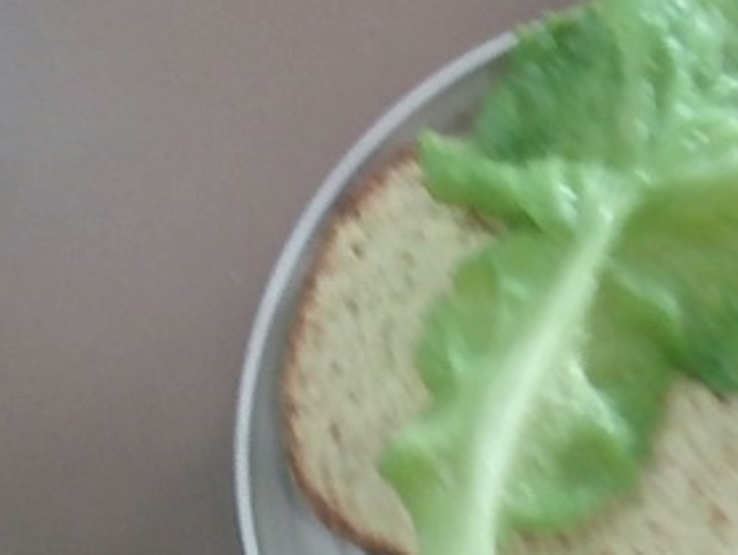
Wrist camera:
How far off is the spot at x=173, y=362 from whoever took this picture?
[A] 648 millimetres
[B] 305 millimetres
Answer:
B
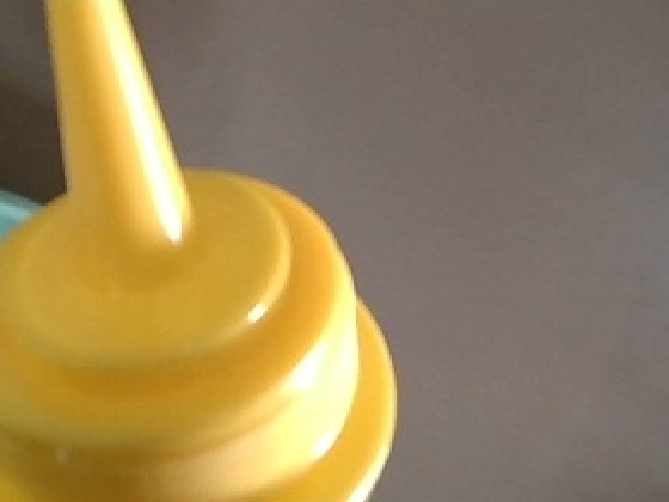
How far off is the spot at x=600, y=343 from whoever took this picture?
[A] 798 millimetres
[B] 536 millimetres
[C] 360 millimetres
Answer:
C
